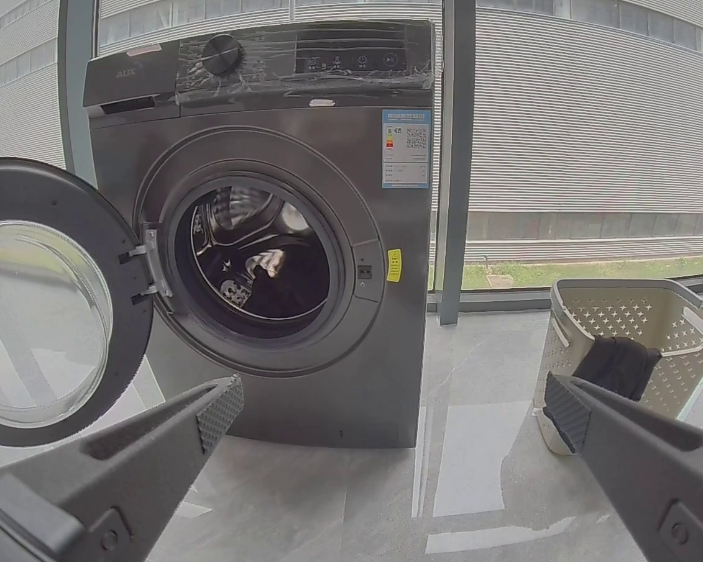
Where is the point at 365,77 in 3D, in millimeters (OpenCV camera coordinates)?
(13, -262, 364)

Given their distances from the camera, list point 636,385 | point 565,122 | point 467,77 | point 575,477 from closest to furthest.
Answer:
1. point 636,385
2. point 575,477
3. point 467,77
4. point 565,122

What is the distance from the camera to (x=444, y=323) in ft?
3.809

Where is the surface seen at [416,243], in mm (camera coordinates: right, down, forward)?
(98, -56, 477)

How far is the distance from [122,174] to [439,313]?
3.379ft

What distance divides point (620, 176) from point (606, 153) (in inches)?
4.75

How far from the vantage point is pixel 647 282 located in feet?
2.036

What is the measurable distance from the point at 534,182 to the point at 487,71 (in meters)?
0.432

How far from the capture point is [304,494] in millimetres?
643

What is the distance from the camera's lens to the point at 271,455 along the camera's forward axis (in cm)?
73.1

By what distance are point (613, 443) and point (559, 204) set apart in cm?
124.5

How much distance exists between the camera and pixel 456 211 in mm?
961

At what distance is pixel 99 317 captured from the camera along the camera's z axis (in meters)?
0.411

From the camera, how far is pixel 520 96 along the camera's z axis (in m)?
0.869

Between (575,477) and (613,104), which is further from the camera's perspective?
(613,104)

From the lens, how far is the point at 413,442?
2.308ft

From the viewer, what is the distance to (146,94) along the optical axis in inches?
15.78

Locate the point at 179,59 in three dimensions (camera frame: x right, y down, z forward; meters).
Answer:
(-0.268, -0.315, 0.380)

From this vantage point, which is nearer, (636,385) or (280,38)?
(280,38)

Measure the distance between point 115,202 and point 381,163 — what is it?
0.480 meters

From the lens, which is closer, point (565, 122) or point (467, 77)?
point (467, 77)

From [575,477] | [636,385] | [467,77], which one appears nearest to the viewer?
[636,385]

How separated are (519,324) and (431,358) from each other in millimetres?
387
